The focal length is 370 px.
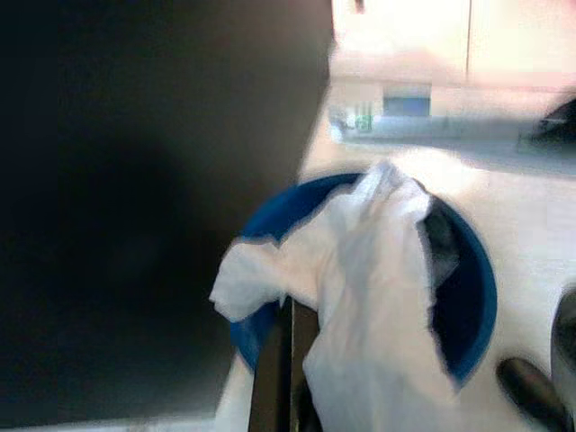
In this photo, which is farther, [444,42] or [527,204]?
[444,42]

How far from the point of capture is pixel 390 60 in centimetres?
96.9

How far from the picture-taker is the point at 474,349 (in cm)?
35.9

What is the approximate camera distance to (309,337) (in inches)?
2.96

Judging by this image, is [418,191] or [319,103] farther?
[319,103]

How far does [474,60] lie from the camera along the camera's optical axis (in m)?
0.931

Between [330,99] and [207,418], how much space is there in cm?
75.0

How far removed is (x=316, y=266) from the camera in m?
0.101

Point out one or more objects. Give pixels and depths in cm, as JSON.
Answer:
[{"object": "white tissue", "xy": [360, 270], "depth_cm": 8.3}]

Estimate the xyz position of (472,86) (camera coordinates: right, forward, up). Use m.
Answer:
(0.441, 0.890, 0.317)

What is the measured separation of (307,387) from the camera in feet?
0.222

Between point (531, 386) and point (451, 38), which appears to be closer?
point (531, 386)

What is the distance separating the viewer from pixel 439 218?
43.1 centimetres

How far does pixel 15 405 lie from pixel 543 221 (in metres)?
0.825

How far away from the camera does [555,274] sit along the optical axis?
0.651 metres

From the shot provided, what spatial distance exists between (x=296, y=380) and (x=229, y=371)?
657 mm

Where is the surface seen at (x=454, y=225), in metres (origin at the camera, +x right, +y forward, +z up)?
(0.189, 0.424, -0.010)
